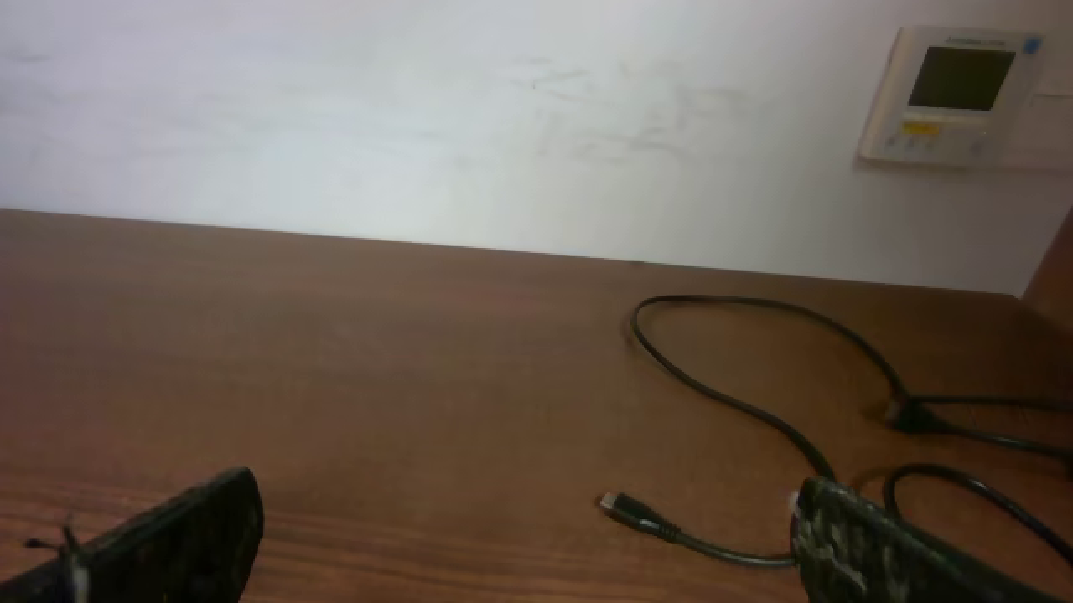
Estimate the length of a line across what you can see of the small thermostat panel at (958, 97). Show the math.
True size: about 13.7 cm
Edges: (879, 91), (1023, 102)
Apparent size = sqrt((1023 - 879)^2 + (102 - 91)^2) = 144 px
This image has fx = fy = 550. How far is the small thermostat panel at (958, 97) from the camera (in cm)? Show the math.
Depth = focal length * true size / apparent size = 550 * 13.7 / 144 = 52.3 cm
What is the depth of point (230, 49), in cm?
55.4
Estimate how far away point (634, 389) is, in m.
0.422
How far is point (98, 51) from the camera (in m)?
0.562
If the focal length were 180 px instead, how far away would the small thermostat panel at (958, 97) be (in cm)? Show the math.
Depth = focal length * true size / apparent size = 180 * 13.7 / 144 = 17.1 cm
